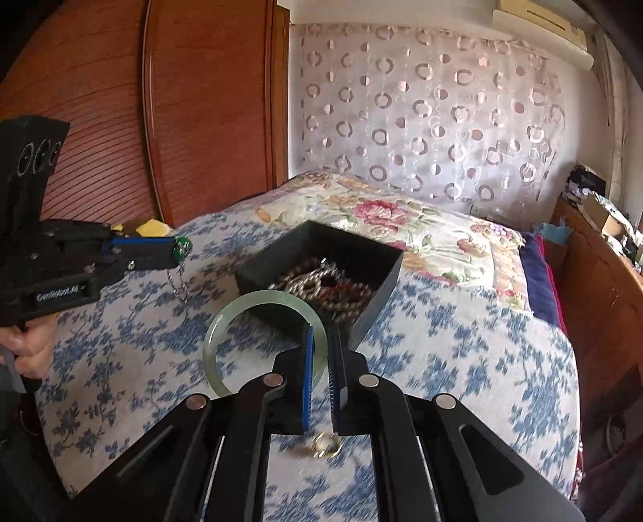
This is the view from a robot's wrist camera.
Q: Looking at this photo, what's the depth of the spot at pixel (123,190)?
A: 0.66 meters
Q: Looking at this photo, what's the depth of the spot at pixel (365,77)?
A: 1.54 meters
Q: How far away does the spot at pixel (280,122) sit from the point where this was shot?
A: 1.94 meters
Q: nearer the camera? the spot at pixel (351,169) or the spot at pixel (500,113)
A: the spot at pixel (500,113)
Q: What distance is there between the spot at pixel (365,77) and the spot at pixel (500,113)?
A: 1.11 meters
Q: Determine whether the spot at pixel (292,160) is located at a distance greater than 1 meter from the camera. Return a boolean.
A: true
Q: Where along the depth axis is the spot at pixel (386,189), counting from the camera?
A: 2.03 meters
